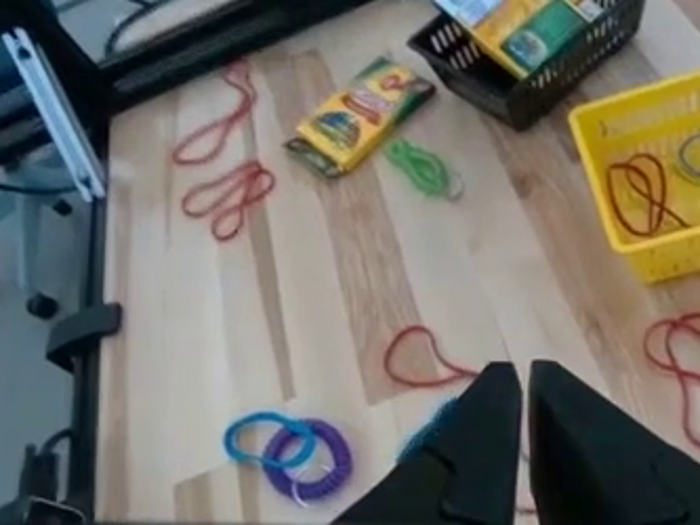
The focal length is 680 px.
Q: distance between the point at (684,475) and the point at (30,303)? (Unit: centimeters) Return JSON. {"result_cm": 204.8}
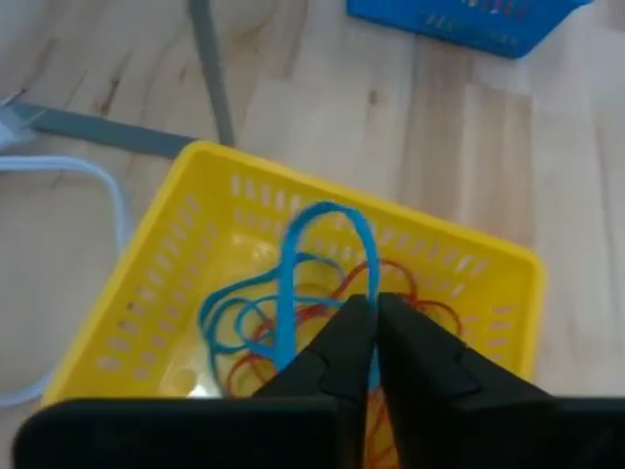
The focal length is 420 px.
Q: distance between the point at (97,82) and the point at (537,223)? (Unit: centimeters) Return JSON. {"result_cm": 27.0}
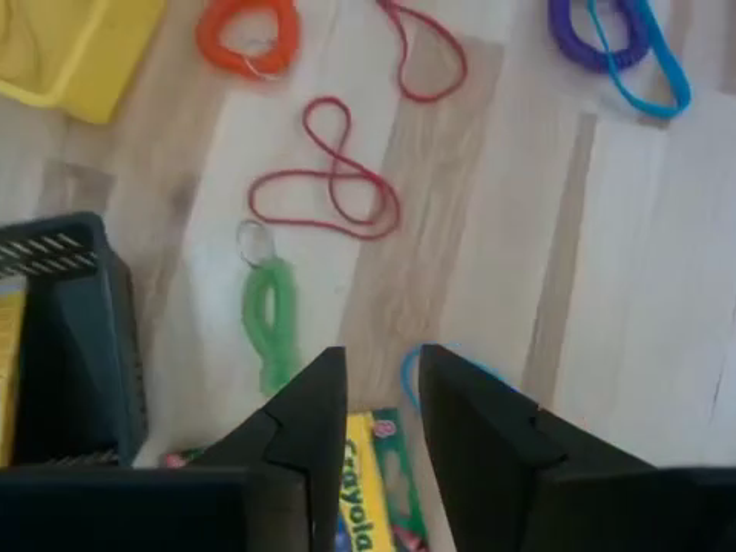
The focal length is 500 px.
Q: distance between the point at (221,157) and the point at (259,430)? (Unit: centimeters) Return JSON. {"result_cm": 21.1}
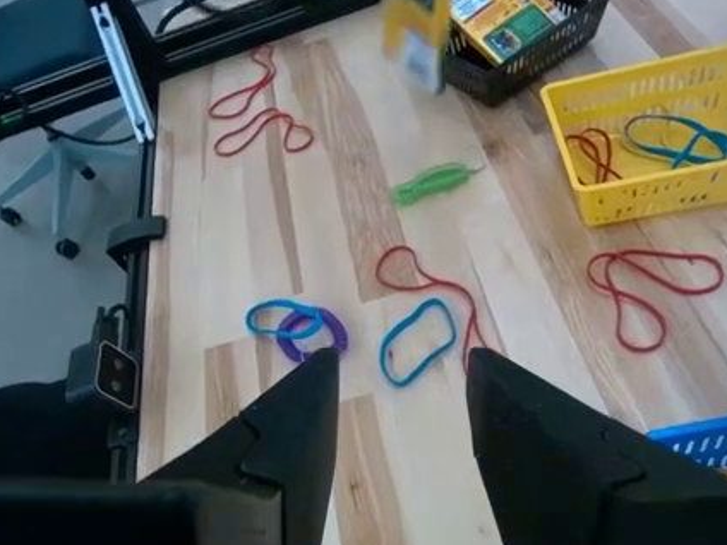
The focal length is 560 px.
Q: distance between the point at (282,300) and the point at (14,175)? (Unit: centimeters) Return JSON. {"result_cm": 225.2}
